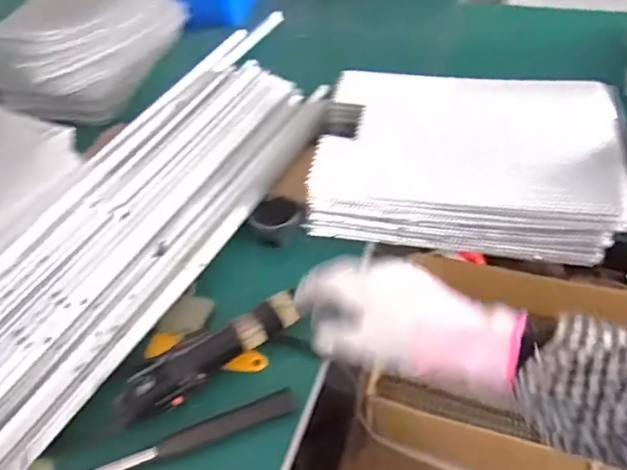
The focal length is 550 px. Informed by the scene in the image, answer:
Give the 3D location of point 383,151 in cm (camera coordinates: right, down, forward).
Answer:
(8.4, -10.0, 65.9)

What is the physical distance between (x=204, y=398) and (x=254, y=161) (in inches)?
11.87

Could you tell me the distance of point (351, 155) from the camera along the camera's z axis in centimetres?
65.2

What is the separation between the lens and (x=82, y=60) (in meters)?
0.849

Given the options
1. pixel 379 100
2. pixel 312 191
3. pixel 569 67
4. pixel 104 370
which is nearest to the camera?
pixel 104 370

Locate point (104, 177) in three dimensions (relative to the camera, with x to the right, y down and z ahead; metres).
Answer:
(-0.256, -0.070, 0.667)

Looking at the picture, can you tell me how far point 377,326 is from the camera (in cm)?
40.7

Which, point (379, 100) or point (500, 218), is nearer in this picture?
point (500, 218)

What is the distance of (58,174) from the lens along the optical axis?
2.089 feet

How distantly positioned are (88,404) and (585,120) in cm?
62.8

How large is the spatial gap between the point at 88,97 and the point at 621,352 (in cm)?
81.2

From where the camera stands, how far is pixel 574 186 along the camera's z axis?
0.610 m

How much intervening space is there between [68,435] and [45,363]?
0.254 ft

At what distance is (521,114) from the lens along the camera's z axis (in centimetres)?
68.0

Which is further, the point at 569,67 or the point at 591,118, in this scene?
the point at 569,67

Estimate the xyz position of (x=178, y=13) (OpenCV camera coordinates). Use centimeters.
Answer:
(-24.2, -39.8, 98.0)

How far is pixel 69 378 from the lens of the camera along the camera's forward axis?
537mm

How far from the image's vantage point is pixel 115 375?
547 millimetres

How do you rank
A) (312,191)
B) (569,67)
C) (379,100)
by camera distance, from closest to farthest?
1. (312,191)
2. (379,100)
3. (569,67)

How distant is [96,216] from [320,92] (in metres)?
0.371

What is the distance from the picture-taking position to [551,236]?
2.023ft

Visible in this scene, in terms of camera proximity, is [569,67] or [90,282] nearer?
[90,282]

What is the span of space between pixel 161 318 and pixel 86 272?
97 millimetres
